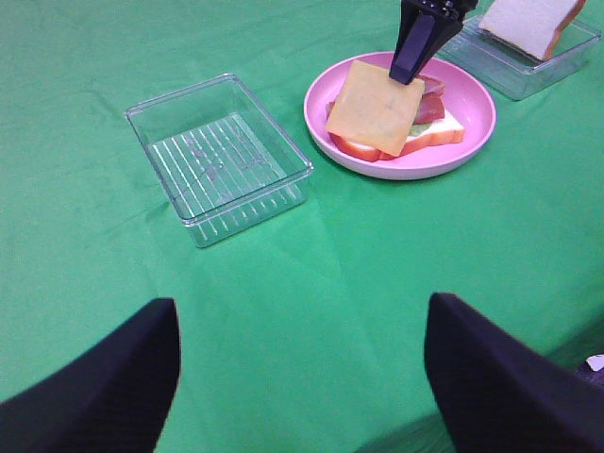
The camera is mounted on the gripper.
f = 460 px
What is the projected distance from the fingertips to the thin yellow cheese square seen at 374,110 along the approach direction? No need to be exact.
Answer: Approx. 40cm.
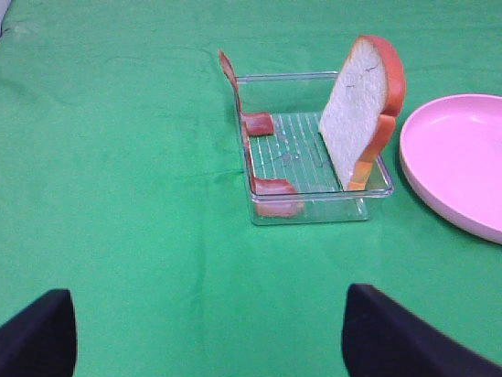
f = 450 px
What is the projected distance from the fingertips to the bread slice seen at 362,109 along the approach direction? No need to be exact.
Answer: Approx. 33cm.
